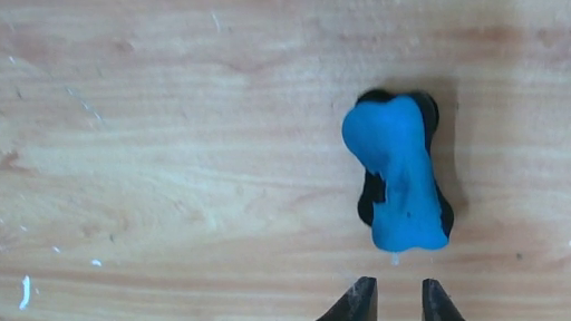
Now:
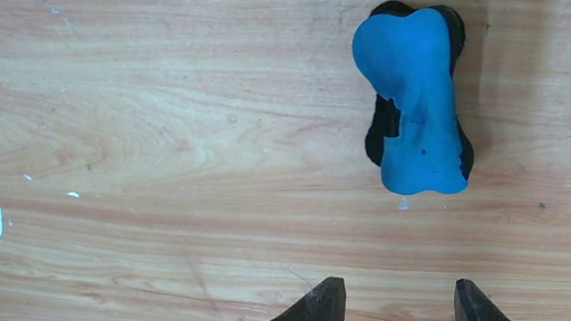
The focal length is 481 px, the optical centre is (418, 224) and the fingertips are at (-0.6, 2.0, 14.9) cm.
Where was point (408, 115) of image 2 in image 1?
[392, 184]
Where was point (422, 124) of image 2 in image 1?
[405, 191]
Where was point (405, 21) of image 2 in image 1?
[385, 107]
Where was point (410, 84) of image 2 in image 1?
[393, 158]
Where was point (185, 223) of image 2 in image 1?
[198, 285]
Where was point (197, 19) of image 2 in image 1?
[210, 109]
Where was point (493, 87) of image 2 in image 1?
[467, 156]
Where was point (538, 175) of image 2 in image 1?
[513, 229]
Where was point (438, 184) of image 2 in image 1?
[424, 241]
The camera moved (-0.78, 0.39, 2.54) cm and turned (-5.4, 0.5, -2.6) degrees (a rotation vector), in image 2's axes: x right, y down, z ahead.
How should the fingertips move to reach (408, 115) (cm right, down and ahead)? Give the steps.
Match in image 1: (392, 184)
Lens distortion: small
With the camera's turn undone = (392, 184) rotated by (5.4, -0.5, 2.6) degrees = (390, 137)
Disparity in y = 137 − 115 = 22 px
Pixels from centre = 137 − 224 = -87 px
Depth = (focal length × move down − pixels from centre × move ahead) ÷ disparity = (481 × 0.39 − (-87) × 2.54) ÷ 22 = (187.59 − (-220.98)) ÷ 22 = 408.57 ÷ 22 = 18.6 cm
Right of the camera = (x − centre x) × depth ÷ focal length = (408 − 418) × 18.6 ÷ 481 = -0.4 cm
Down from the camera = (y − centre y) × depth ÷ focal length = (115 − 224) × 18.6 ÷ 481 = -4.2 cm
Offset = (right, down, depth) − fingertips = (-0.4, -4.2, 18.6) − (-0.6, 2.0, 14.9) = (0.2, -6.2, 3.7) cm
Would the fingertips close on that exact spot? no
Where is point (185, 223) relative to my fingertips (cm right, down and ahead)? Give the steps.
Match in image 1: (198, 285)
Lens distortion: small
With the camera's turn undone = (198, 285) rotated by (5.4, -0.5, 2.6) degrees = (193, 229)
Disparity in x = 193 − 185 = 8 px, too small to triangulate
Depth by eye ≈ 26.3 cm
Right of the camera = (x − centre x) × depth ÷ focal length = (185 − 418) × 26.3 ÷ 481 = -12.7 cm
Down from the camera = (y − centre y) × depth ÷ focal length = (223 − 224) × 26.3 ÷ 481 = -0.1 cm
Offset = (right, down, depth) − fingertips = (-12.7, -0.1, 26.3) − (-0.6, 2.0, 14.9) = (-12.1, -2.1, 11.4) cm
Would the fingertips close on that exact spot? no
